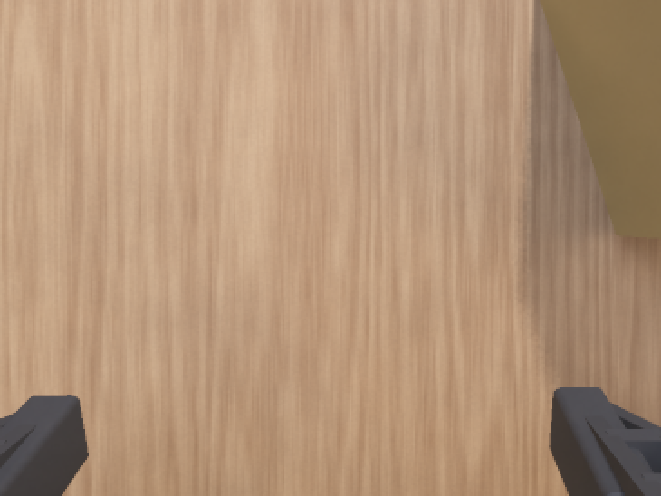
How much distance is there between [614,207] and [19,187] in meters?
0.143

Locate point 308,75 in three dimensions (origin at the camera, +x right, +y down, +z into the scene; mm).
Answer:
(-5, -42, 161)

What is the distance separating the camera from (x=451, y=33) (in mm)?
160

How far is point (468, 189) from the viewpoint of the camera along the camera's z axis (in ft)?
0.532

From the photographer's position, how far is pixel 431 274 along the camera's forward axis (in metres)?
0.163

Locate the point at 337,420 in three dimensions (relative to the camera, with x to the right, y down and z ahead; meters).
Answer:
(0.002, 0.043, 0.165)

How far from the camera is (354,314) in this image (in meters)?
0.164

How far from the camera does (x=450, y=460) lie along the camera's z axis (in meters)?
0.166

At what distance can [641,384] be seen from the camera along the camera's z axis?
0.540ft

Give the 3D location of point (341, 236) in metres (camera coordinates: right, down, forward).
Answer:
(0.003, -0.003, 0.163)

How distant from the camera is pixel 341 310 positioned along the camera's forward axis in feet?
0.537

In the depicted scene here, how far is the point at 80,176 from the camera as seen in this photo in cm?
16.2

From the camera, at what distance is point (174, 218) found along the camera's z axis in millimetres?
163
